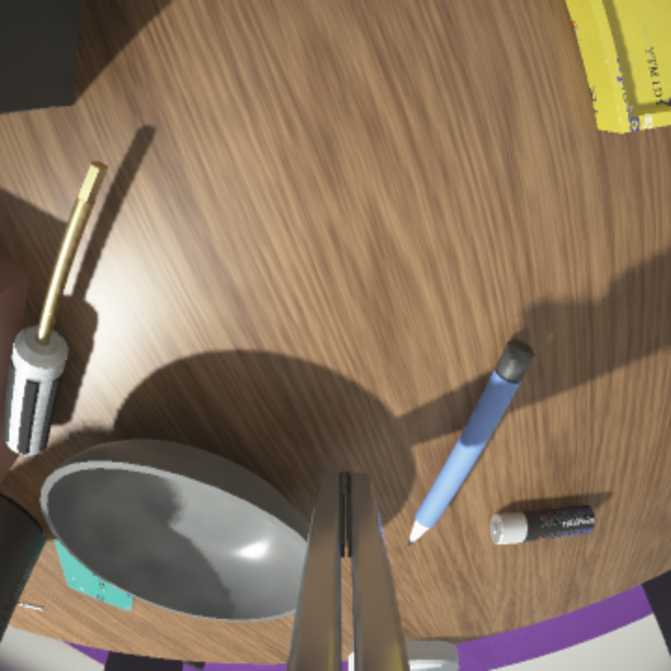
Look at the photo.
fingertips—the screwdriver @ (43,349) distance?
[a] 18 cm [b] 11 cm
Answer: b
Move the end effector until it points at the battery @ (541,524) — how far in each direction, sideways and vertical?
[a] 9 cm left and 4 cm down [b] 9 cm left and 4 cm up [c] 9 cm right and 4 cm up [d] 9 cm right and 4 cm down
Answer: d
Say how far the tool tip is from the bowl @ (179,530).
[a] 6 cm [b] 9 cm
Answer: b
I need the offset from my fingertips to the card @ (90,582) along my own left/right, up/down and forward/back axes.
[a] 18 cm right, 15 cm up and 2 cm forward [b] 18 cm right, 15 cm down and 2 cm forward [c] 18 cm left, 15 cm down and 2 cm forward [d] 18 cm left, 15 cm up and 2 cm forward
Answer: c
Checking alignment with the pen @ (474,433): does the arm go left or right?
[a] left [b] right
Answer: b
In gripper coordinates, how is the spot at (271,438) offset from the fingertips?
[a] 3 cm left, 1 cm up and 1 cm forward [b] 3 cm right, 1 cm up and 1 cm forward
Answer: a
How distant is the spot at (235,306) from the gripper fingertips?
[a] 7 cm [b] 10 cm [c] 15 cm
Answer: a
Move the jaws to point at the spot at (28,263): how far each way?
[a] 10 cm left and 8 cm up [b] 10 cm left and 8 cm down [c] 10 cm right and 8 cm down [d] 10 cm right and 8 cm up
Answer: a
